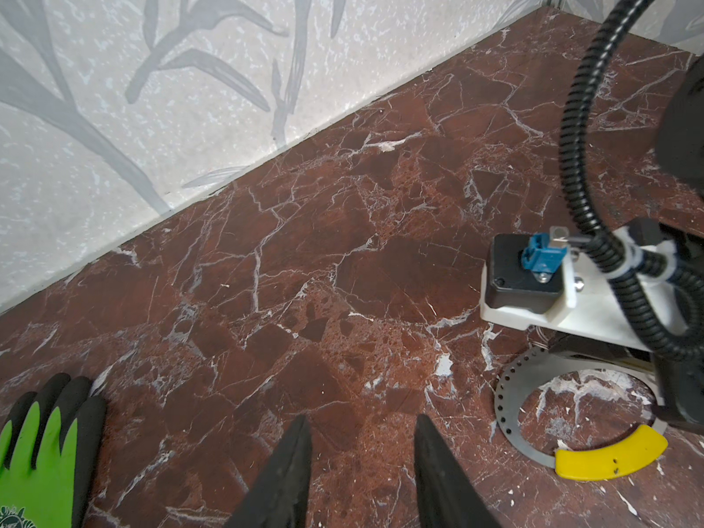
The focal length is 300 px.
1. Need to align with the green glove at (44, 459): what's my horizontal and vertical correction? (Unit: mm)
281 to the left, 177 down
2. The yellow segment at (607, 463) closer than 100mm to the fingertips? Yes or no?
no
